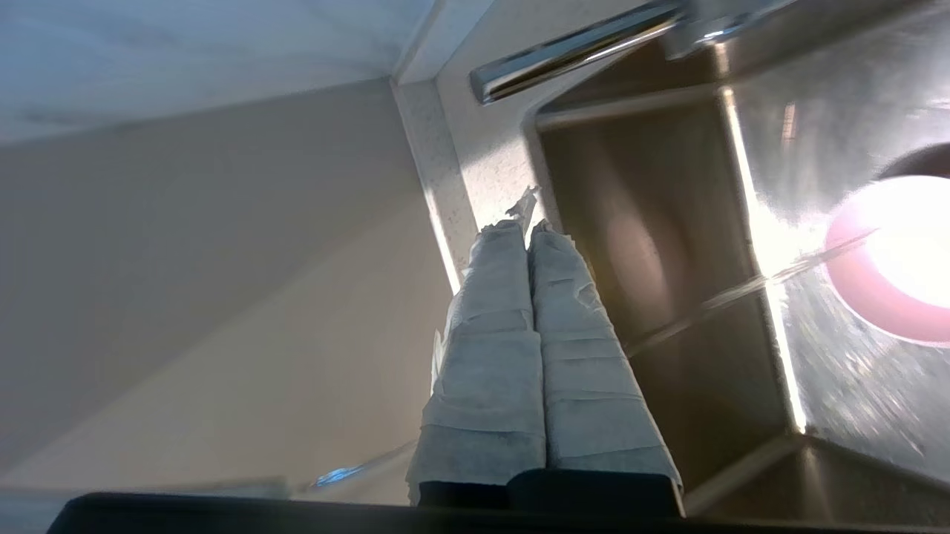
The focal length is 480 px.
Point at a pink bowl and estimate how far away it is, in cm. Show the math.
Location: (890, 259)
Opposite edges: (886, 176), (886, 333)
Size in the image = 333 - 176 = 157 px
Real size ~ 11.5 cm
Depth = focal length * real size / size in the image = 480 * 11.5 / 157 = 35.2 cm
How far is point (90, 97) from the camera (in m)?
0.39
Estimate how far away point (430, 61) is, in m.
0.50
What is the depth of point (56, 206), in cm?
45.4
